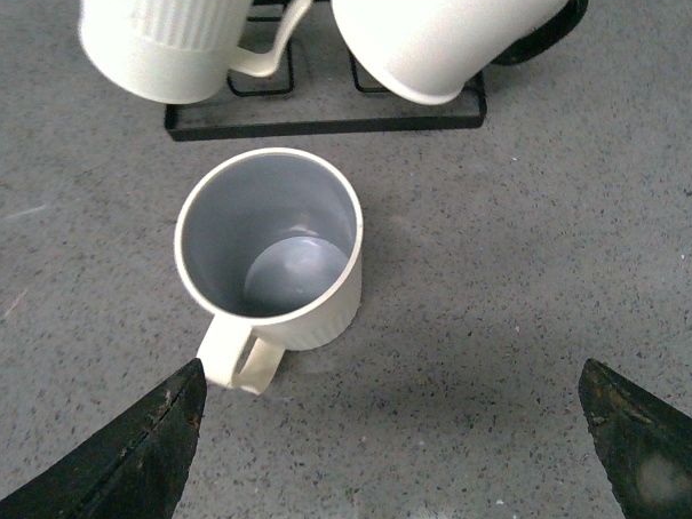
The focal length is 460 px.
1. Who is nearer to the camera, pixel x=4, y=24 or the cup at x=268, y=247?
The cup at x=268, y=247
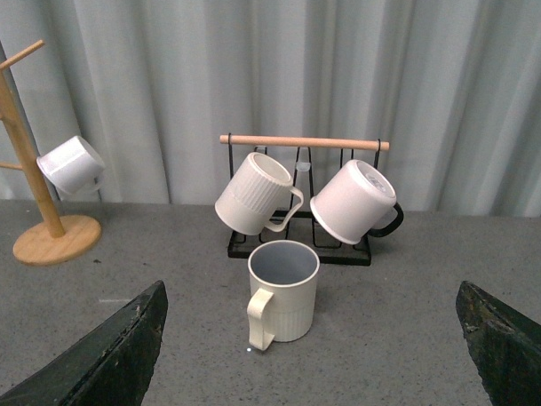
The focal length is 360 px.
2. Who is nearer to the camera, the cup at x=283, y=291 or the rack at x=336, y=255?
The cup
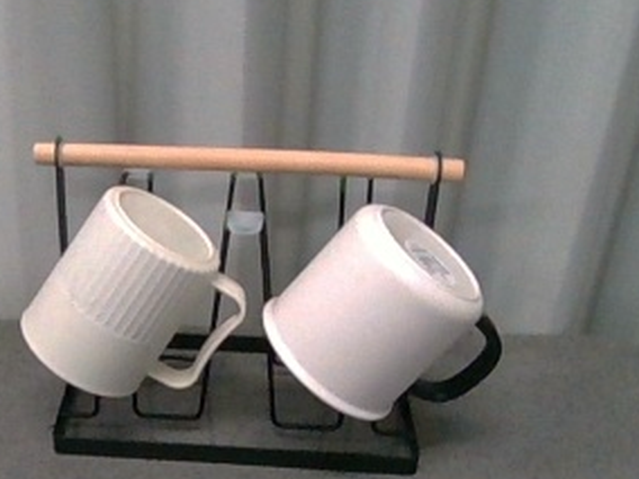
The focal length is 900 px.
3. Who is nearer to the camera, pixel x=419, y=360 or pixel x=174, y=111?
Pixel x=419, y=360
